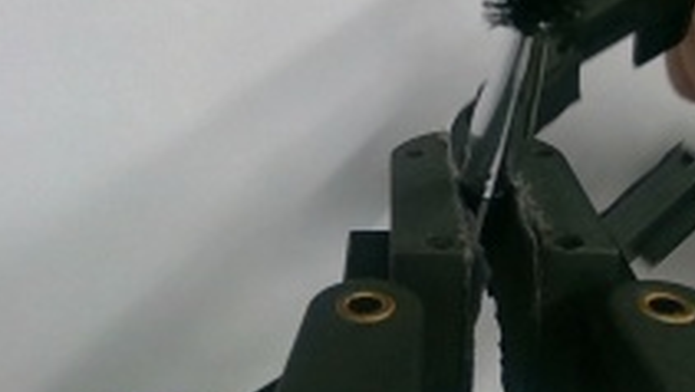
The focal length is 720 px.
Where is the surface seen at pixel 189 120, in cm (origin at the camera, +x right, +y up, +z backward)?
(-5.1, 2.5, -23.7)

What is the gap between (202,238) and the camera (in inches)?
8.36

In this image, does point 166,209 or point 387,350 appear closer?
point 387,350

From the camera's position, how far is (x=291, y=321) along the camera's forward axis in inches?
8.10

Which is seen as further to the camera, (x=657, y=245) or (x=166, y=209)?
(x=166, y=209)

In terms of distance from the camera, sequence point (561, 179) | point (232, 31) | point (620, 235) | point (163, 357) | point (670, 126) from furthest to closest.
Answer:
point (670, 126), point (232, 31), point (163, 357), point (620, 235), point (561, 179)

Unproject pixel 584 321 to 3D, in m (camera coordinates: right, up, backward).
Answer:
(0.026, -0.014, -0.078)

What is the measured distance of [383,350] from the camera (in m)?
0.069

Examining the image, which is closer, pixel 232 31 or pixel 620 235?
pixel 620 235

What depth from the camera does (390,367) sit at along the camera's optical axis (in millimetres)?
66

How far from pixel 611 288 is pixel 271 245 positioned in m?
0.150

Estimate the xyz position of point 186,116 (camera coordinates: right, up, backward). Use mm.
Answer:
(-52, 26, -237)

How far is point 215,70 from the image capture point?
253mm

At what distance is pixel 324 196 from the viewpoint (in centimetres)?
23.6

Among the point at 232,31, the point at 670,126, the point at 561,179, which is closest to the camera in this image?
the point at 561,179

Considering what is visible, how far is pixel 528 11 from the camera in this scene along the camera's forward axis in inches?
3.22

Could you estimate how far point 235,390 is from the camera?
0.189m

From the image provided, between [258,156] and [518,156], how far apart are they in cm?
14.5

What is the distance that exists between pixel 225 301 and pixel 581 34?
0.120 meters

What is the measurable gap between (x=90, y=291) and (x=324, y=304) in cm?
13.3

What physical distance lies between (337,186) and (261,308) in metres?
0.053

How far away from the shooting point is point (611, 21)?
7.17 inches

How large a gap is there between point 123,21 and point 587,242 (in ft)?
0.699
